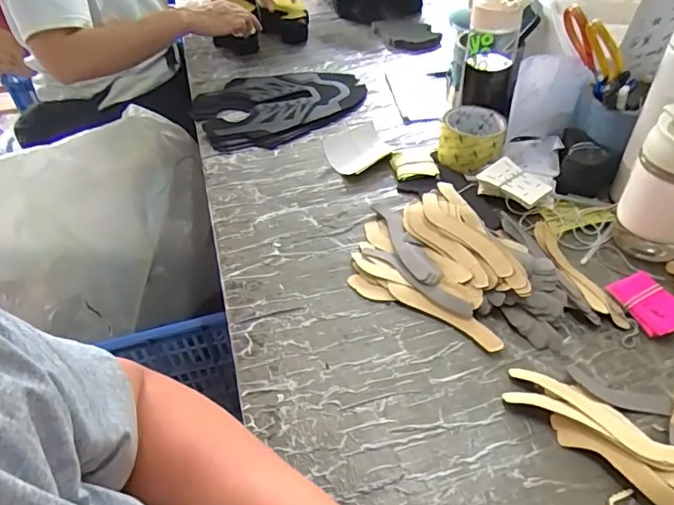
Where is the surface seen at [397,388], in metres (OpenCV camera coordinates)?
(0.057, 0.128, 0.479)

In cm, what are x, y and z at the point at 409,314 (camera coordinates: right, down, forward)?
(7.7, 6.6, 54.4)

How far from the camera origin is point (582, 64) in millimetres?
649

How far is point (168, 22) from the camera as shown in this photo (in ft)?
3.067

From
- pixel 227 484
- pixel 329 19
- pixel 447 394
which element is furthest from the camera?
pixel 329 19

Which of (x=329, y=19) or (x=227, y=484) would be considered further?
(x=329, y=19)

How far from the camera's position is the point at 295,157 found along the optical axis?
2.534 ft

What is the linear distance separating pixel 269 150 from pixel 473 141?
31.2 cm

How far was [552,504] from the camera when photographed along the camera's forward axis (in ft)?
1.315

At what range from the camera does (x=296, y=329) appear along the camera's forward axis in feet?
1.761

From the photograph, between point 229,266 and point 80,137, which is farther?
point 80,137

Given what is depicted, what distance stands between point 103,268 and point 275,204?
33.6 centimetres

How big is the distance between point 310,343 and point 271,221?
0.669 ft

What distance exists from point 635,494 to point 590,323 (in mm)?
167

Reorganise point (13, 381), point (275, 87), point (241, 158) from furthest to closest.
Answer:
point (275, 87) > point (241, 158) > point (13, 381)

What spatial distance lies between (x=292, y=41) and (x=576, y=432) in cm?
100.5

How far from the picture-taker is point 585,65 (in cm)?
64.9

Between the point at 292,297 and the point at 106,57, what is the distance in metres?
0.648

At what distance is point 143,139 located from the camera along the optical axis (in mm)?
831

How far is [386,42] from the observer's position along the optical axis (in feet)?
3.409

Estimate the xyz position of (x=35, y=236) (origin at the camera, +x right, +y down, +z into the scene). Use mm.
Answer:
(-482, -25, 813)

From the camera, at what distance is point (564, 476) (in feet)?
1.364

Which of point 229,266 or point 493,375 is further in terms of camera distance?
point 229,266
